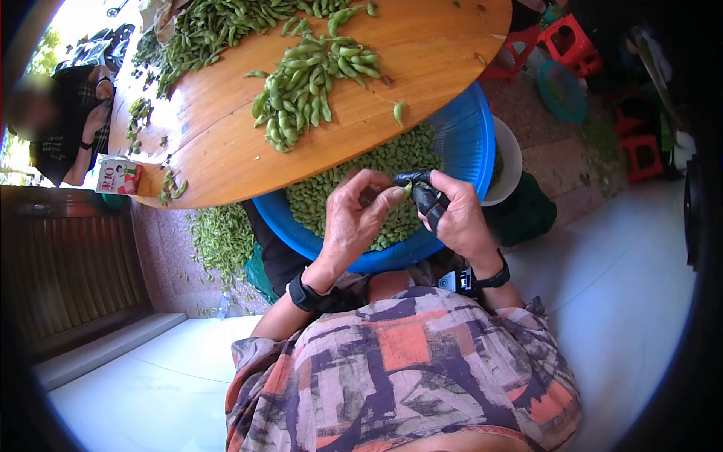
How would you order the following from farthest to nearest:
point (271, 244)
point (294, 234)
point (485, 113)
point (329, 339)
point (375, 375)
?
point (271, 244), point (294, 234), point (485, 113), point (329, 339), point (375, 375)

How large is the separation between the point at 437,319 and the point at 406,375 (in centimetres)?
7.4

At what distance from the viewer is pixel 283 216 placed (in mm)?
395

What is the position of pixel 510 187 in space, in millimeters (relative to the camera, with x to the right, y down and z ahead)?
(522, -84, 616)

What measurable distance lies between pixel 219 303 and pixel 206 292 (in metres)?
0.120

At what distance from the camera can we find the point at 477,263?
23.8 centimetres

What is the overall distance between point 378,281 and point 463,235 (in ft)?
0.481

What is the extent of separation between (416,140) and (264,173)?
0.954 feet

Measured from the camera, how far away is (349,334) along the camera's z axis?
235 mm

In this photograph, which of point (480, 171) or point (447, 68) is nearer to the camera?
point (447, 68)

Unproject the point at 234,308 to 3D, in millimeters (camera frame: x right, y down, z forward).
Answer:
(-608, 503, 1044)

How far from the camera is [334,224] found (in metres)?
0.263

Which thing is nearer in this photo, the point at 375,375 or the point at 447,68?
the point at 375,375

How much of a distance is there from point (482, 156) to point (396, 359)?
0.952 feet

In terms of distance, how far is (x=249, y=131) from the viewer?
0.280 m

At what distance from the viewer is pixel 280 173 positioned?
280 millimetres

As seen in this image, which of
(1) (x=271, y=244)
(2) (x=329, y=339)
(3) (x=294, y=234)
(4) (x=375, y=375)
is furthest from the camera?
(1) (x=271, y=244)

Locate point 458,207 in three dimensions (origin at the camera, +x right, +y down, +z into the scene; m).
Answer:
(0.120, -0.006, 0.234)

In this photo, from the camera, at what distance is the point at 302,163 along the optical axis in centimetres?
27.7

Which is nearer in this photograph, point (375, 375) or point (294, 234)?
point (375, 375)

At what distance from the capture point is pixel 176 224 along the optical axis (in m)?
1.068

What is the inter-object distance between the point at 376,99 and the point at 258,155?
6.63 inches

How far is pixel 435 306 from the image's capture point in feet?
0.794
